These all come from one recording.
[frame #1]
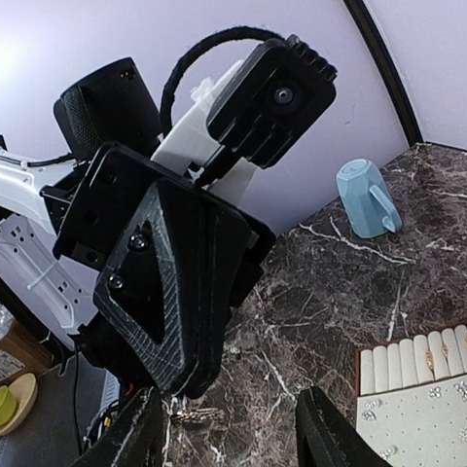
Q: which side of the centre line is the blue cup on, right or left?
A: right
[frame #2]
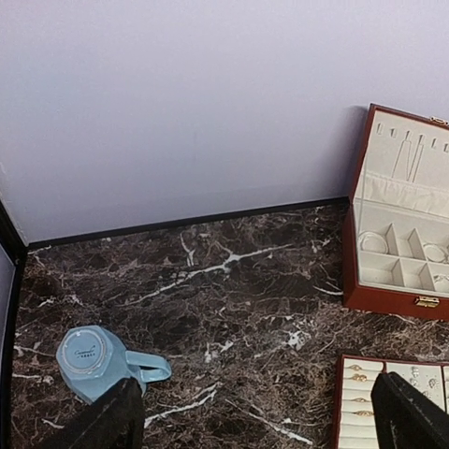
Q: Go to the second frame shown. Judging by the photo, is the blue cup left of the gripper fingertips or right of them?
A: left
